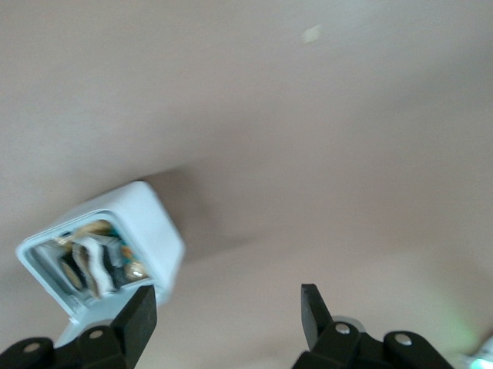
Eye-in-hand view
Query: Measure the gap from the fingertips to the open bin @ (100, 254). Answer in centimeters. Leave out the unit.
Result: 28.1
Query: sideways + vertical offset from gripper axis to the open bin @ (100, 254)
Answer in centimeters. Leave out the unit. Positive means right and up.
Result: (-17.7, -5.3)
